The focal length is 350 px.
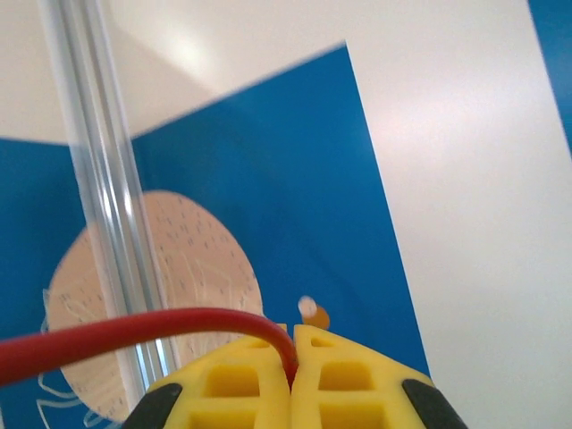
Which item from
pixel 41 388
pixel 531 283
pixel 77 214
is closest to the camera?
pixel 531 283

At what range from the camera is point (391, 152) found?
0.277 m

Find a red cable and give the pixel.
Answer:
[134, 326]

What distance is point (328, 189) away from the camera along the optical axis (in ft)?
0.983

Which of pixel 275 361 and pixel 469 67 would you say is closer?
pixel 275 361

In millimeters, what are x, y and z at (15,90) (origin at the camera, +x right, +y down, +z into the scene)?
(-253, -115, 325)

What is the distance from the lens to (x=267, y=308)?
33.0cm

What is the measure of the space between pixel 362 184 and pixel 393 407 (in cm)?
24.2

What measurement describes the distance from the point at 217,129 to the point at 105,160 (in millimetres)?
131

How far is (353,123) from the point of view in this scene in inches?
11.34

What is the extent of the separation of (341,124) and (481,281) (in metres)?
0.162

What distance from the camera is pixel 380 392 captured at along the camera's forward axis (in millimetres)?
60

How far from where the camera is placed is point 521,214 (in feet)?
0.799

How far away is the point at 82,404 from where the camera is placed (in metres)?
0.313

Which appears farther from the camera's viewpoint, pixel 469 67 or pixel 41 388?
pixel 41 388

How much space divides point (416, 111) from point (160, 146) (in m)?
0.255

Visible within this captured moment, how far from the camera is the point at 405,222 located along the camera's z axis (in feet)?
0.904

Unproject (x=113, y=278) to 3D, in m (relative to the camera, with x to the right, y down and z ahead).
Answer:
(-0.177, 0.066, 0.359)
